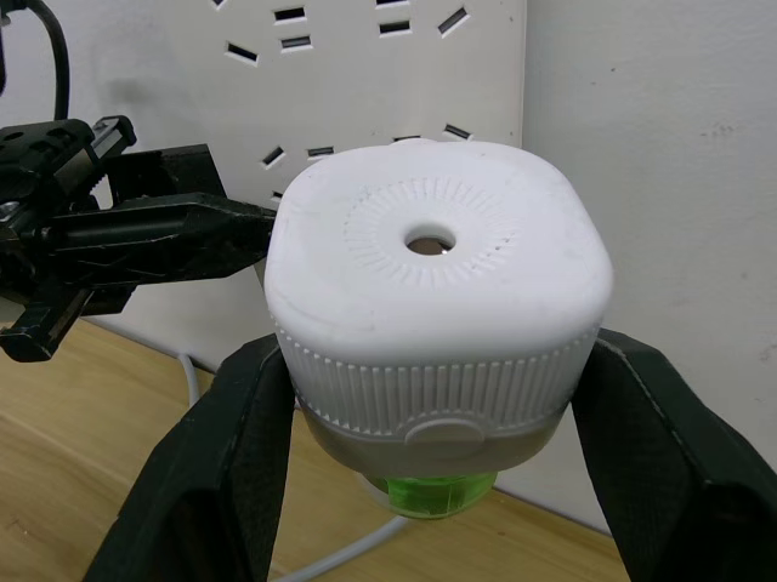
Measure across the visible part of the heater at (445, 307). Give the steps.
Real size ≈ 7.1 cm
Edge pixels: (395, 142), (496, 475)
Size in the image = √((496 − 395)² + (475 − 142)²) = 348 px
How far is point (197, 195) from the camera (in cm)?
14.5
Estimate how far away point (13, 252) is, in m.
0.138
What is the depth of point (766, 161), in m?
0.138
